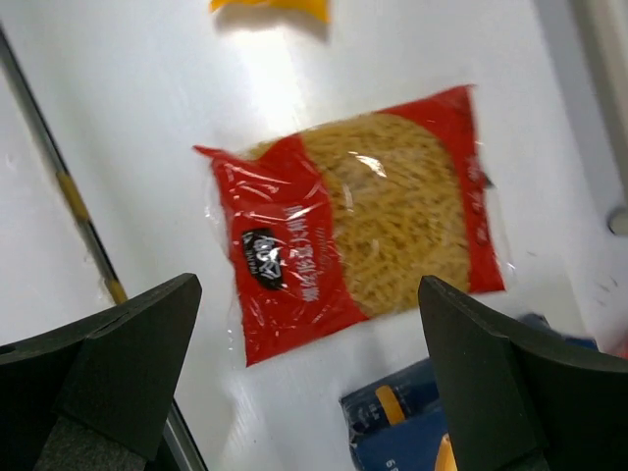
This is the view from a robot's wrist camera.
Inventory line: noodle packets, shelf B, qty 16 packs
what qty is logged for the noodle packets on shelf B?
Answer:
16 packs
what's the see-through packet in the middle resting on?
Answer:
It's lying on a white surface.
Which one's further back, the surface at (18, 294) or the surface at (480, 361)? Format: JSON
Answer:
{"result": "surface at (18, 294)"}
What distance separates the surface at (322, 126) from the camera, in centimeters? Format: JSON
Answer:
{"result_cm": 29.2}
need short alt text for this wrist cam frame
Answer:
Gripper above a red-and-clear food packet
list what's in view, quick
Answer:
red-and-clear packet, dark blue packaging, part of a yellow item, black gripper fingers, white surface
